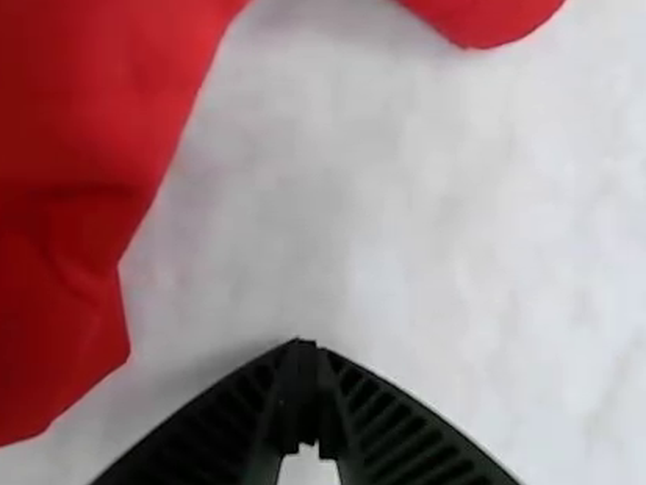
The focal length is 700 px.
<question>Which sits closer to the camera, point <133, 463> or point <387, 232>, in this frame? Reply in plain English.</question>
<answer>point <133, 463></answer>
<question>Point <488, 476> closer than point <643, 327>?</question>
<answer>Yes.</answer>
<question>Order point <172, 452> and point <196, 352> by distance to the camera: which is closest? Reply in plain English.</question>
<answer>Looks like point <172, 452>.</answer>
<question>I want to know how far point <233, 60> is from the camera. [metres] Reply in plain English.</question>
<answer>It's 0.124 metres away.</answer>
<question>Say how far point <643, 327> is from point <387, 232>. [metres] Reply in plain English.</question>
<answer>Straight line: 0.051 metres.</answer>
